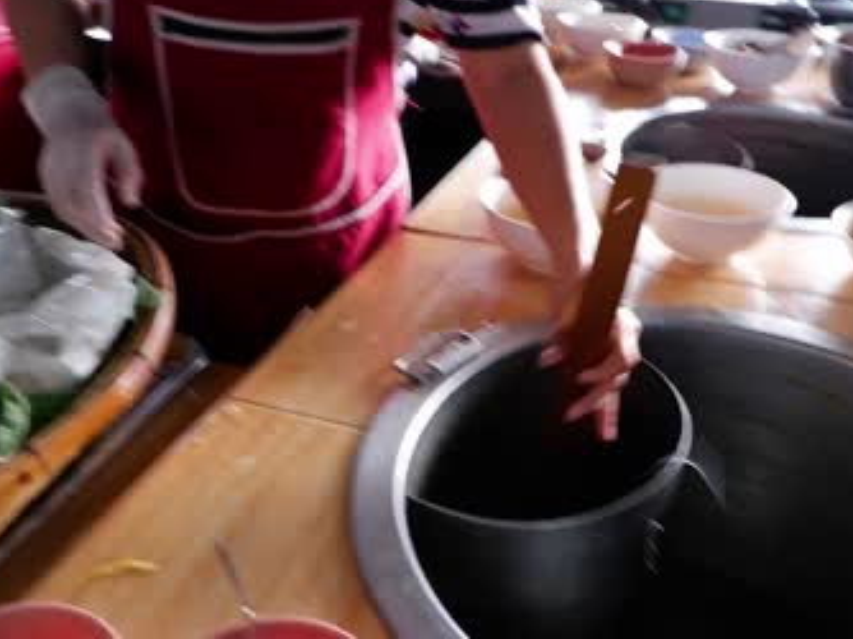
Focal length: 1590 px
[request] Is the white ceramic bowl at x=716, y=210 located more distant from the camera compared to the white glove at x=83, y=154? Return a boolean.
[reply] true
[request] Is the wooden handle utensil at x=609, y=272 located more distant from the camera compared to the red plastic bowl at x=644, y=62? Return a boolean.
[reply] false
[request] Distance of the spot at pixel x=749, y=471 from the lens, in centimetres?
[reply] 175.8 cm
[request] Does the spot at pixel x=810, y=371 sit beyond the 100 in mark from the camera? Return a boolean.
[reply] false
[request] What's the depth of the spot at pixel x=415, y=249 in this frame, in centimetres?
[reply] 183.1 cm
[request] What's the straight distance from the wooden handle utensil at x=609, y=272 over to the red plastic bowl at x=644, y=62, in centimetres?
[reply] 89.9 cm
